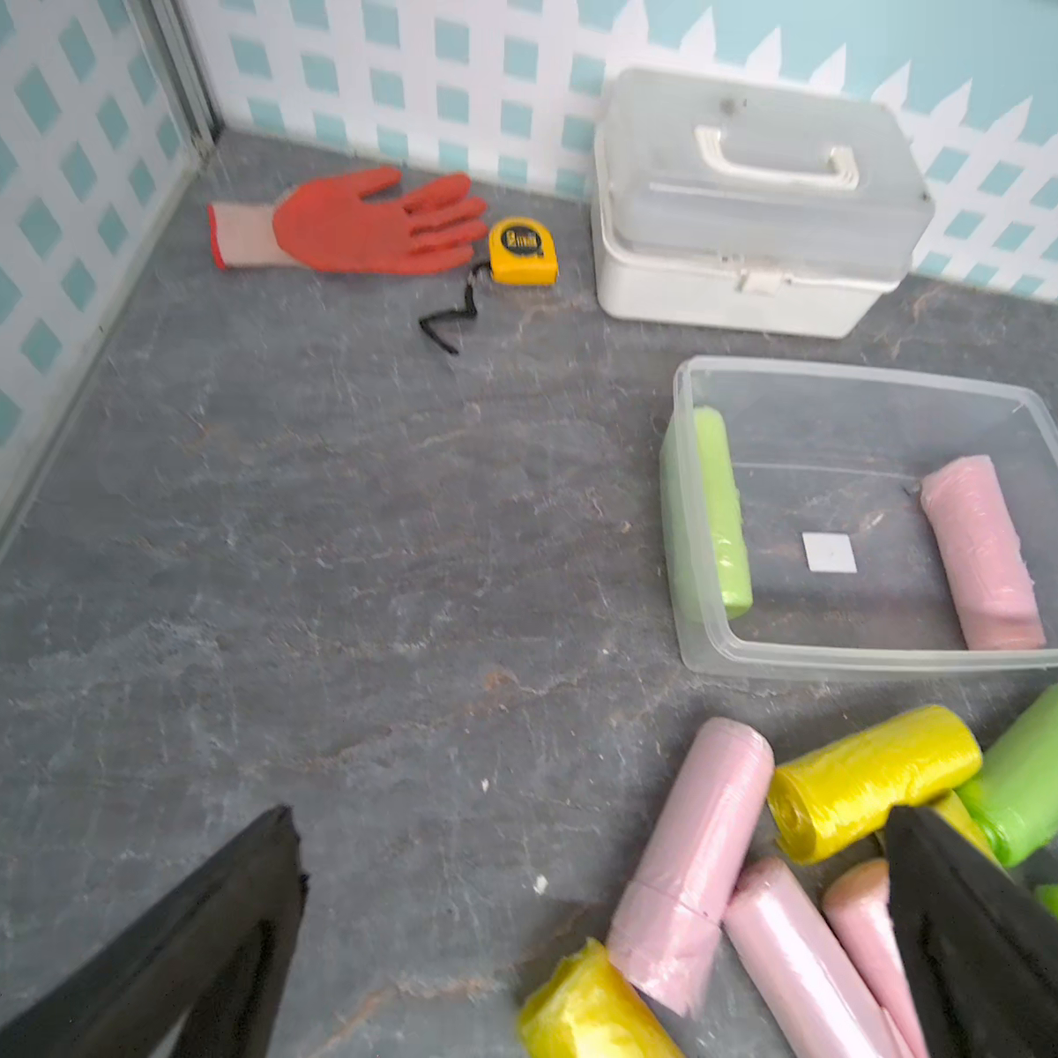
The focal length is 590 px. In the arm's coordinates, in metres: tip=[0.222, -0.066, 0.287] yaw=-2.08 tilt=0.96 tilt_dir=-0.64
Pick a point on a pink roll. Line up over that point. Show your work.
Pink roll: at (662, 942)
Going straight down, the gripper lands at: (498, 846)
Error right in the picture ≈ 0.080 m
Error up in the picture ≈ -0.039 m
Picture right, in the arm's axes = (cos(yaw), sin(yaw)) = (cos(-2.08), sin(-2.08)) = (-0.487, -0.873)
Picture up, in the arm's axes = (-sin(yaw), cos(yaw)) = (0.873, -0.487)
Move = error right · picture right + error up · picture up = 0.080 · (-0.487, -0.873) + (-0.039) · (0.873, -0.487) = (-0.073, -0.051) m
Target = tip + move = (0.222, -0.066) + (-0.073, -0.051) = (0.149, -0.117) m
Length of the move = √((-0.073)² + (-0.051)²) = 0.089 m
Lined up before the move (within 0.02 m)? 0.089 ≥ 0.02, so no
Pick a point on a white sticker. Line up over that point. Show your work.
White sticker: at (827, 545)
Going straight down, the gripper lands at: (498, 846)
Error right in the picture ≈ 0.245 m
Error up in the picture ≈ 0.195 m
Picture right, in the arm's axes = (cos(yaw), sin(yaw)) = (cos(-2.08), sin(-2.08)) = (-0.487, -0.873)
Picture up, in the arm's axes = (-sin(yaw), cos(yaw)) = (0.873, -0.487)
Move = error right · picture right + error up · picture up = 0.245 · (-0.487, -0.873) + 0.195 · (0.873, -0.487) = (0.051, -0.309) m
Target = tip + move = (0.222, -0.066) + (0.051, -0.309) = (0.273, -0.375) m
Length of the move = √(0.051² + (-0.309)²) = 0.313 m
Lined up before the move (within 0.02 m)? 0.313 ≥ 0.02, so no
